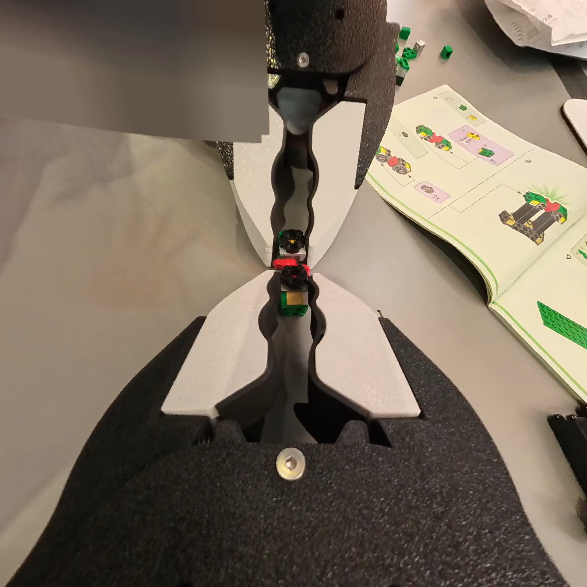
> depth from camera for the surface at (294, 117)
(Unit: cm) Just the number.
14.8
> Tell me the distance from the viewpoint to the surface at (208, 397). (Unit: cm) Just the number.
6.6
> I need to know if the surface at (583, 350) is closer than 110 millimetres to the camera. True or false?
false
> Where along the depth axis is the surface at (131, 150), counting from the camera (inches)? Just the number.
7.4
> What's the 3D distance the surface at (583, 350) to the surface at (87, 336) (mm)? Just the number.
320
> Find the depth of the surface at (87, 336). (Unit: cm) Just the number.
13.8
